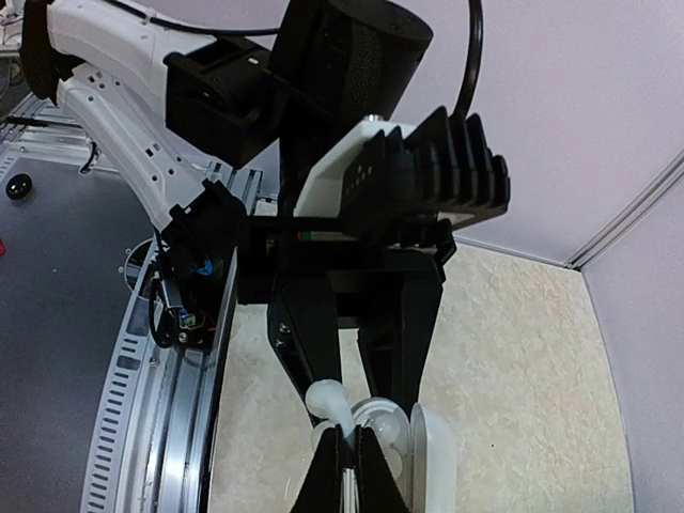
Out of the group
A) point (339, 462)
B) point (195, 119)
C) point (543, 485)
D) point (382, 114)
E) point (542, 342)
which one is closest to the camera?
point (339, 462)

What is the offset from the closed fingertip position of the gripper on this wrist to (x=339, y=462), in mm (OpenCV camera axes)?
(-2, -5, -18)

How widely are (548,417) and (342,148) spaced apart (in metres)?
0.570

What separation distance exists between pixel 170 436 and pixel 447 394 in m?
0.353

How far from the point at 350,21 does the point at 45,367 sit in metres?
0.466

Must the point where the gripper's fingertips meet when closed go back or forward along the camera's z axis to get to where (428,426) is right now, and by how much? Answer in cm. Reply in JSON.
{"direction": "forward", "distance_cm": 1.8}

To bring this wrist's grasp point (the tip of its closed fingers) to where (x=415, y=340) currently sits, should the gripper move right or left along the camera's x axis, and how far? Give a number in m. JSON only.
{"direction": "right", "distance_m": 0.028}

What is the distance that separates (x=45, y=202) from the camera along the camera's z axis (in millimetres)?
434

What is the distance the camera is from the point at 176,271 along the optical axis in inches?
13.65

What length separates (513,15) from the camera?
1.145ft

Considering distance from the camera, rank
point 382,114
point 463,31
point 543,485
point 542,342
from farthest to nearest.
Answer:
point 542,342, point 543,485, point 463,31, point 382,114

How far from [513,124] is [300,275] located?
1.593ft

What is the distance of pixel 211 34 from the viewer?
0.220m

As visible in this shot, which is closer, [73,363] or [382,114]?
[382,114]

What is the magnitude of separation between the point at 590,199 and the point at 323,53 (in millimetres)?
667

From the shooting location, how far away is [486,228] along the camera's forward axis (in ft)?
2.242

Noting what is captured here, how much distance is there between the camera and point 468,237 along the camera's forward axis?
0.712 meters

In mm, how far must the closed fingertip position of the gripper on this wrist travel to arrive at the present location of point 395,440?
33

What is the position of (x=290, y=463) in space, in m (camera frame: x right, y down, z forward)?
(-0.059, 0.231, 0.357)

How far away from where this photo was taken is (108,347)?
36.3 centimetres

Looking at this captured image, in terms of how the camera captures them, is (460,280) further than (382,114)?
Yes

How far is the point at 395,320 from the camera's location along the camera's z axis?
14.8cm

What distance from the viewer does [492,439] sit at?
43.5cm

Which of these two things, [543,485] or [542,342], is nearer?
[543,485]

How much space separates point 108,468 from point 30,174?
0.487 m

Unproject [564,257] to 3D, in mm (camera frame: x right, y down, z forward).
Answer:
(524, 5, 756)

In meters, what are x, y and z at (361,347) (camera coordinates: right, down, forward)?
(0.009, 0.048, 0.186)
